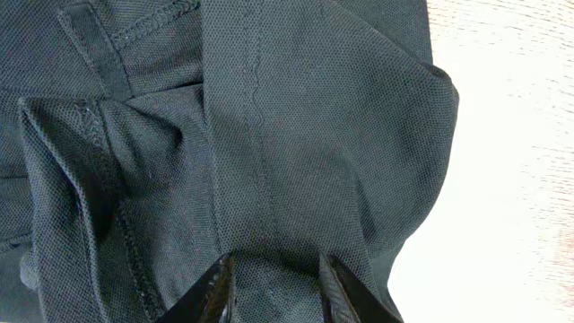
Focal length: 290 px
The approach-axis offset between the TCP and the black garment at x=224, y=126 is 2.5 centimetres.
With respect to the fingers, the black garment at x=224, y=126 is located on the left.
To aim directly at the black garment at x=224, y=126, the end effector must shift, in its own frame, up.
